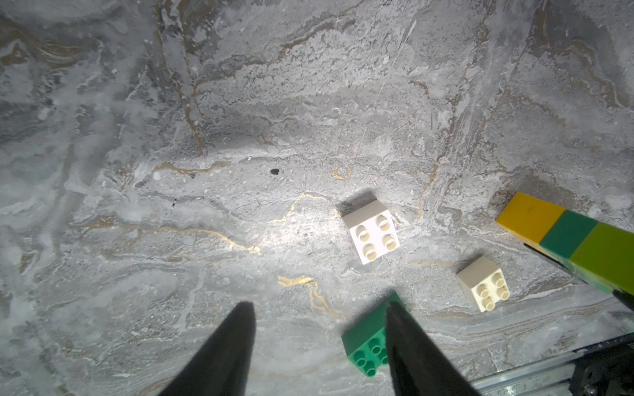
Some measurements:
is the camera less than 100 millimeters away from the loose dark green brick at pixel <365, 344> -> No
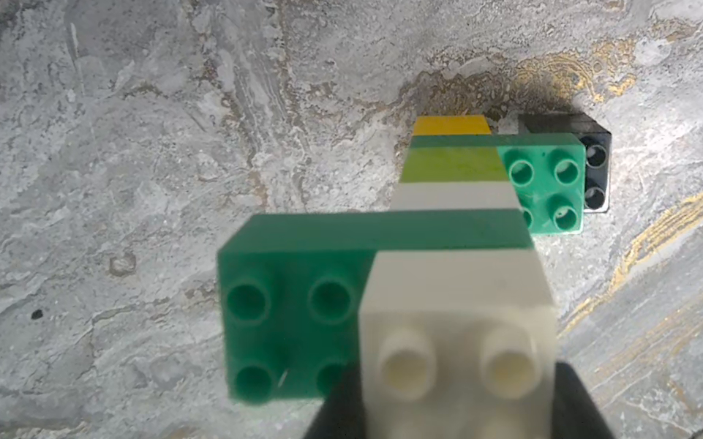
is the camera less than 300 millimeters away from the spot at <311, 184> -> Yes
